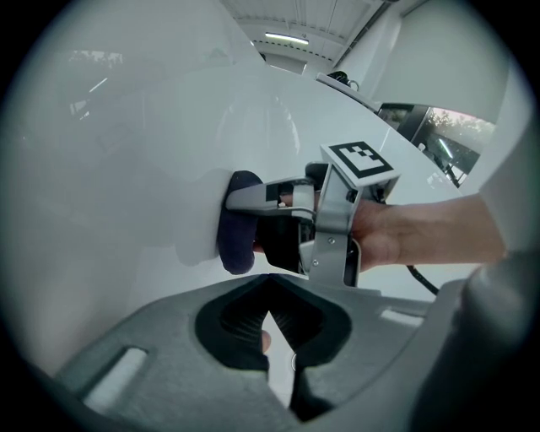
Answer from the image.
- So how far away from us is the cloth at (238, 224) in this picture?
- I'd estimate 0.151 m.
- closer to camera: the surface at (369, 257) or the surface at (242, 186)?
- The surface at (369, 257).
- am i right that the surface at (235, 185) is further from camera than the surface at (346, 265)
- Yes.
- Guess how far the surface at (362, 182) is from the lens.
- Looks like 0.088 m.
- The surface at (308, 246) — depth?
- Roughly 0.106 m.
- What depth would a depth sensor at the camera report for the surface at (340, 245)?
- I'd say 0.094 m.
